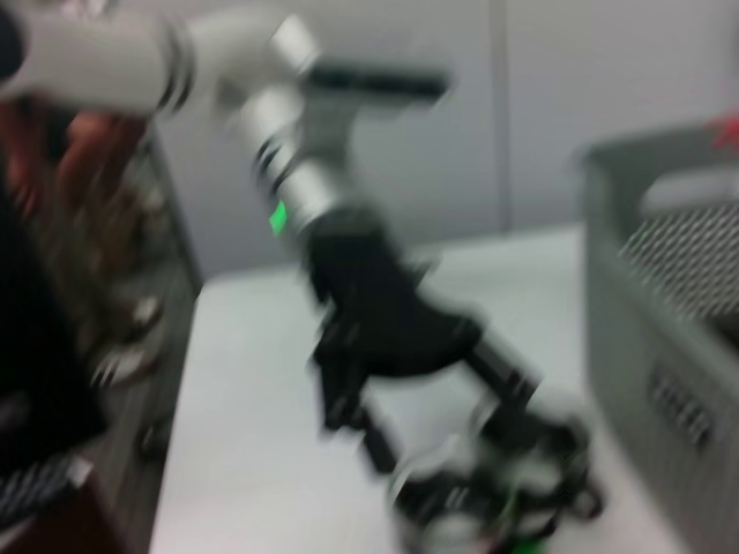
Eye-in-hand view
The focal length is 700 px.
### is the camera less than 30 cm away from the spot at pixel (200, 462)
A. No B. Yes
A.

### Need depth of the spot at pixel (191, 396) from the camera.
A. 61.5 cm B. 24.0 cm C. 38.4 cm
A.

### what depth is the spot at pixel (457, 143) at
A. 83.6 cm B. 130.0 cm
A.

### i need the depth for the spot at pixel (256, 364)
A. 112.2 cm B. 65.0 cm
B.

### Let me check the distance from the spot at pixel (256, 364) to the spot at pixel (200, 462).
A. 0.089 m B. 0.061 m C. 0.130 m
C.

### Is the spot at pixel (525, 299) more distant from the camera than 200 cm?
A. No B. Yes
A.

